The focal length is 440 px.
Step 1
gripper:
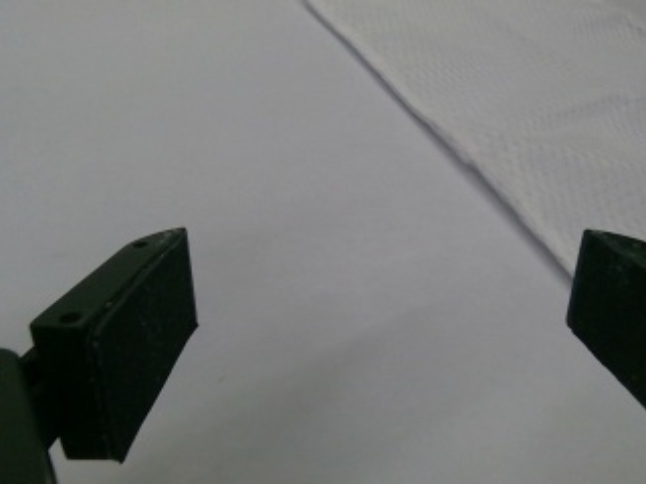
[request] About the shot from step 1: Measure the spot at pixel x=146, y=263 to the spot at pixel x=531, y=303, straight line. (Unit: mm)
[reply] 164
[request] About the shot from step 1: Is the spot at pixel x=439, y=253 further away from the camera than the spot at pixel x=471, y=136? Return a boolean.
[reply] false
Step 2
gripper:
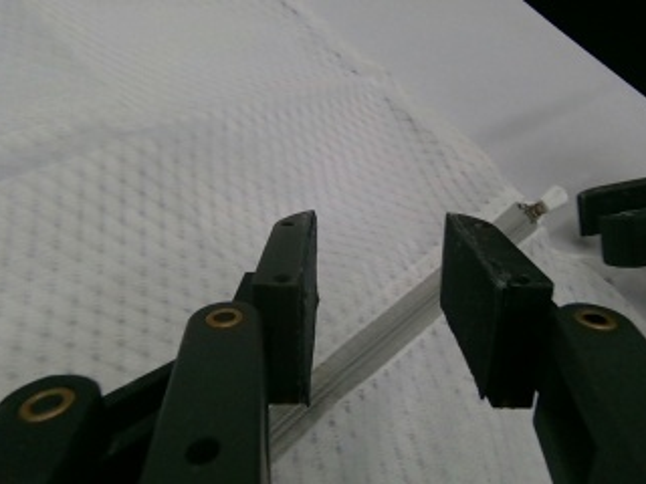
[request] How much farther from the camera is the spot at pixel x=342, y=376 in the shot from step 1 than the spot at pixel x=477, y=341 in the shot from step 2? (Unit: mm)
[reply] 77
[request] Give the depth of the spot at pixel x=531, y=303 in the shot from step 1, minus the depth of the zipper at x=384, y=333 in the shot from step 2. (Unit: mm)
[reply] 27
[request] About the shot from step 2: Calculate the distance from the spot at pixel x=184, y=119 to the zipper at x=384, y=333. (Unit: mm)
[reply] 124
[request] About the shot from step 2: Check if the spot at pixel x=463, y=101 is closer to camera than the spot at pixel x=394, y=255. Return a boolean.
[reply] false
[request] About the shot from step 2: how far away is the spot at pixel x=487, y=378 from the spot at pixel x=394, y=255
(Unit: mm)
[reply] 108
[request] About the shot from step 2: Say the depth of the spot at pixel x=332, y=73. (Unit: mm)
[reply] 243
